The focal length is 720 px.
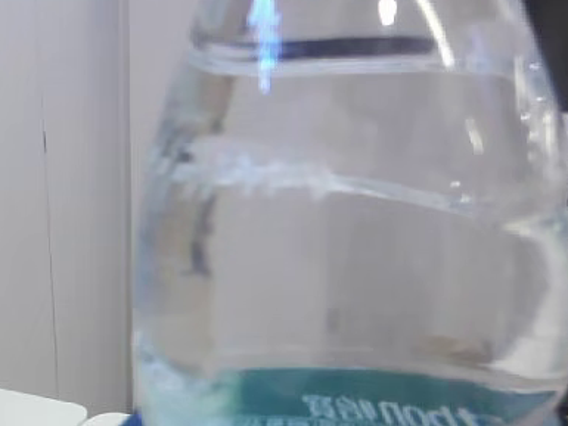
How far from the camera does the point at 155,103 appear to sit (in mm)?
1908

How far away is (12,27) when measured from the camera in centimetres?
151.1

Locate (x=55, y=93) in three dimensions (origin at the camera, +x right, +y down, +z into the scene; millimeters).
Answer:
(-504, -263, 1661)

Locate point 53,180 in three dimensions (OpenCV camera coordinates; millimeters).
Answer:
(-522, -73, 1702)

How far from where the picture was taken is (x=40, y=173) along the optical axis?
65.32 inches

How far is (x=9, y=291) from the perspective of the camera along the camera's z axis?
1619 mm

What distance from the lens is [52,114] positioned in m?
1.666

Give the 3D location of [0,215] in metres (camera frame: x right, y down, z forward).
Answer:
(-0.586, 0.007, 1.559)

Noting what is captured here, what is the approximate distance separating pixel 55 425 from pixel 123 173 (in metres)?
1.182

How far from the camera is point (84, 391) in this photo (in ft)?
6.431

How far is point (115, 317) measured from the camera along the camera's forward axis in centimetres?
204.9

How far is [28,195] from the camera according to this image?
5.361 feet

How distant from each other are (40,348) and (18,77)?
63.4 centimetres

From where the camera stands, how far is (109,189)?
192.6 centimetres
